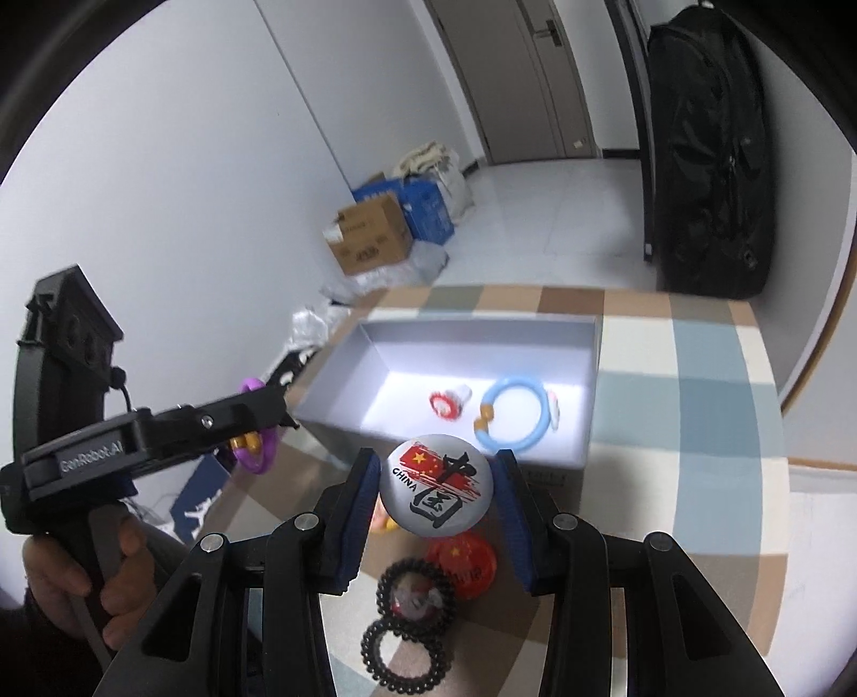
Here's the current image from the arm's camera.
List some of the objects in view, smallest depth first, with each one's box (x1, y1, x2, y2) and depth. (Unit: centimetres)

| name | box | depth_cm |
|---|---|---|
| black beaded bracelet | [377, 558, 456, 636] | 13.3 |
| red round badge | [425, 531, 497, 600] | 15.9 |
| blue ring toy | [475, 377, 551, 453] | 19.8 |
| red and white toy | [430, 384, 472, 421] | 22.9 |
| white open box | [293, 315, 600, 486] | 27.6 |
| blue cardboard box | [170, 454, 229, 545] | 66.0 |
| brown cardboard box | [325, 194, 413, 275] | 105.0 |
| white plastic bag | [285, 306, 350, 353] | 105.7 |
| white plastic bag | [321, 240, 448, 304] | 114.9 |
| blue cardboard box | [352, 178, 454, 245] | 120.0 |

